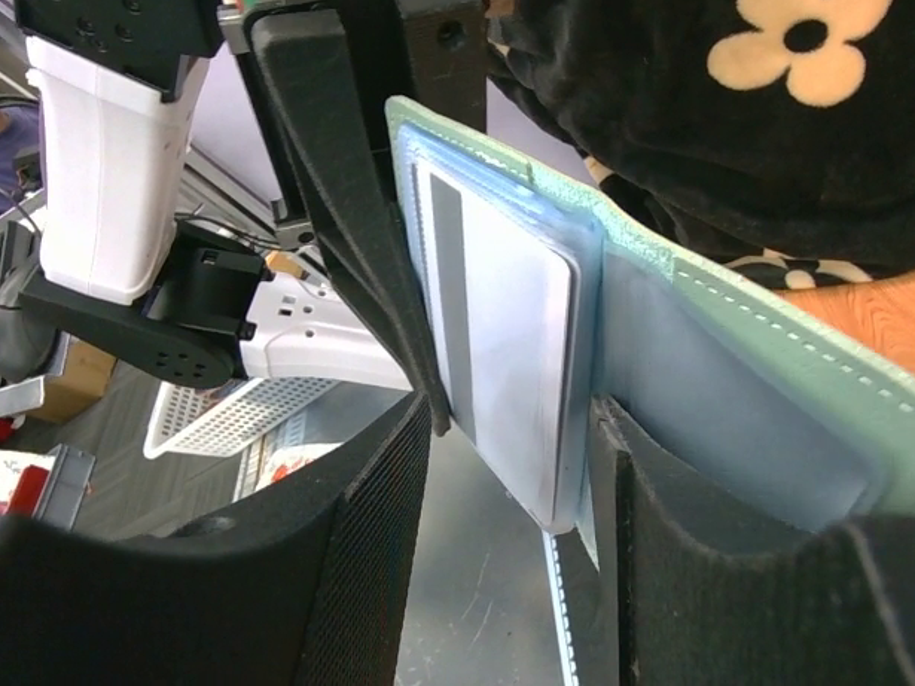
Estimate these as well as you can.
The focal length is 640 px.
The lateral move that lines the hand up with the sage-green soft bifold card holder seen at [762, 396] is 2 in to the right.
